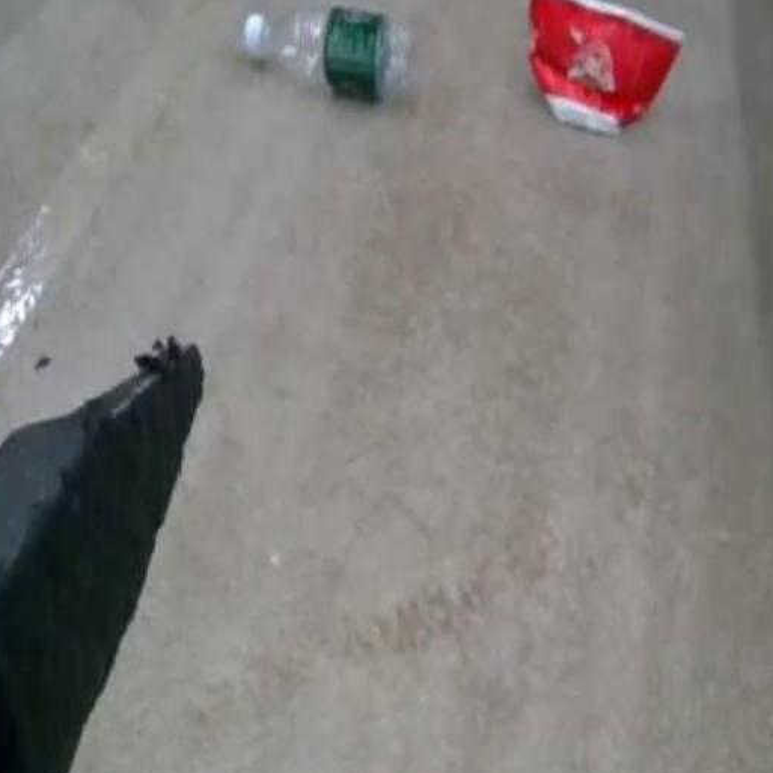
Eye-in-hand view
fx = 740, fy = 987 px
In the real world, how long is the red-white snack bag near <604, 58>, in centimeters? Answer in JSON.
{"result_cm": 13.7}

